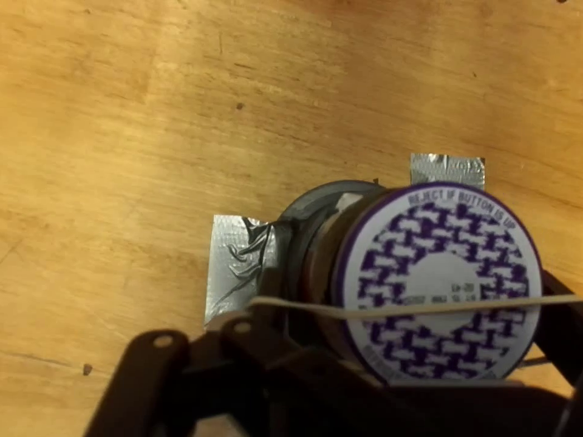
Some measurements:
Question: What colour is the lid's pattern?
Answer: Purple and white

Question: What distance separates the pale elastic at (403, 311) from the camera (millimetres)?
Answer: 127mm

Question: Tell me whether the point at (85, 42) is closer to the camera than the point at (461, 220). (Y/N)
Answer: N

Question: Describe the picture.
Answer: A black gripper with a stretched band is at a lidded jar, which is on a wooden surface with pieces of shiny silver tape nearby.

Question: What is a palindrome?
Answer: A palindrome is a word or phrase that reads the same forwards and backwards.

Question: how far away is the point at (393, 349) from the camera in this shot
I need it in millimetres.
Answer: 125mm

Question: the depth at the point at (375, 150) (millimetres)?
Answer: 270mm

